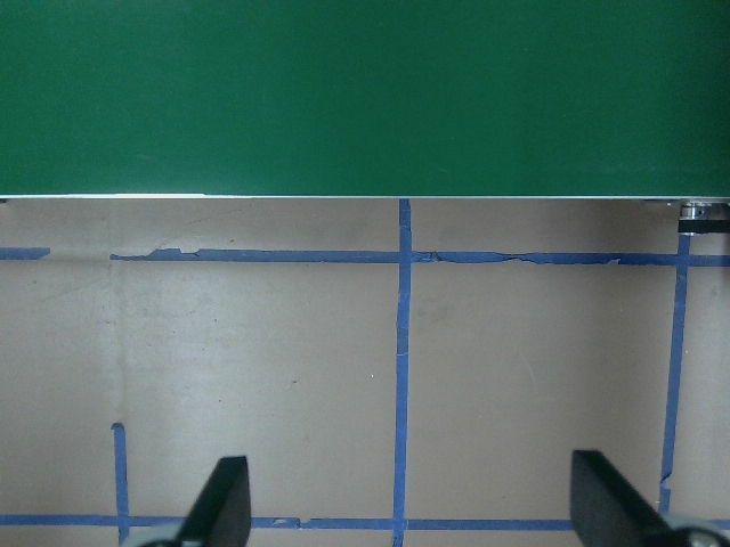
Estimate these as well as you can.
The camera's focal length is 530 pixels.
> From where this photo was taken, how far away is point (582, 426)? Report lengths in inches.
18 in, roughly.
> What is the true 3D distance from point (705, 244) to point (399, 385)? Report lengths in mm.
About 286 mm.
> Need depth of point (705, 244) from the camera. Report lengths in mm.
About 447 mm.
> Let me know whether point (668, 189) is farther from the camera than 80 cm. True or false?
false
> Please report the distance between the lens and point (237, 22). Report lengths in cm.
It's about 36 cm away.
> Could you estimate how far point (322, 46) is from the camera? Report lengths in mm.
It's 361 mm away.
